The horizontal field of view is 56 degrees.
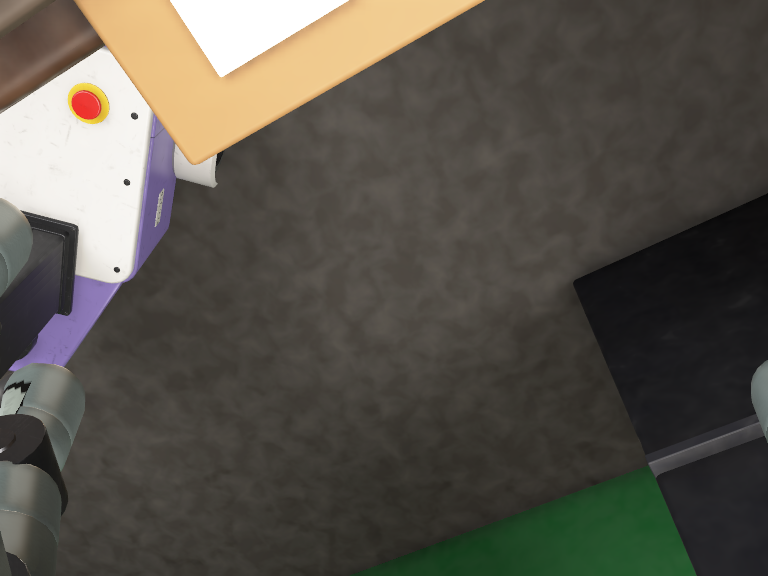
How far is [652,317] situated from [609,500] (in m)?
0.51

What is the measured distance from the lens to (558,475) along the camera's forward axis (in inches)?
55.84

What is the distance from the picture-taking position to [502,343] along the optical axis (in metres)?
1.27

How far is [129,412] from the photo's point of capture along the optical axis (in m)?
1.37

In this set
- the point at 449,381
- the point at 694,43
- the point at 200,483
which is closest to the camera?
the point at 694,43

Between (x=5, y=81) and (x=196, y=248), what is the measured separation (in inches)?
33.62

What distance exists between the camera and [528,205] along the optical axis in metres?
1.15

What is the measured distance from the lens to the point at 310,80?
0.34m

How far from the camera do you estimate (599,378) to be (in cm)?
130.5

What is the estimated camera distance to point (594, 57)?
1.04 metres

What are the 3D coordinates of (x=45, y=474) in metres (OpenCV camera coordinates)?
(-0.056, 0.031, 0.121)

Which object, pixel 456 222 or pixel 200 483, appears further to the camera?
pixel 200 483

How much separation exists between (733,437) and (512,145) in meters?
0.53

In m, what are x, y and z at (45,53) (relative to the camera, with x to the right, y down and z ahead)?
(-0.164, -0.114, 0.351)

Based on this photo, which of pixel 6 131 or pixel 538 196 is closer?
pixel 6 131

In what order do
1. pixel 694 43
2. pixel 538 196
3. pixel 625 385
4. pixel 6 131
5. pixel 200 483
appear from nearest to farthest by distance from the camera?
pixel 6 131, pixel 625 385, pixel 694 43, pixel 538 196, pixel 200 483

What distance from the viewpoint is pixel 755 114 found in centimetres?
107.1

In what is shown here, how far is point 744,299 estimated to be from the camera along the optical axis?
3.140 ft

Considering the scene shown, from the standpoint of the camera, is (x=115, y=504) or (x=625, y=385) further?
(x=115, y=504)

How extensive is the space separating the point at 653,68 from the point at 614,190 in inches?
7.45

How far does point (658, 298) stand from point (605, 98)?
304 millimetres

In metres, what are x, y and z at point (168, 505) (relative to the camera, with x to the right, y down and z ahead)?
(-0.443, 0.447, 1.486)

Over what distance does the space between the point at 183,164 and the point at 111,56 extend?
0.667 feet
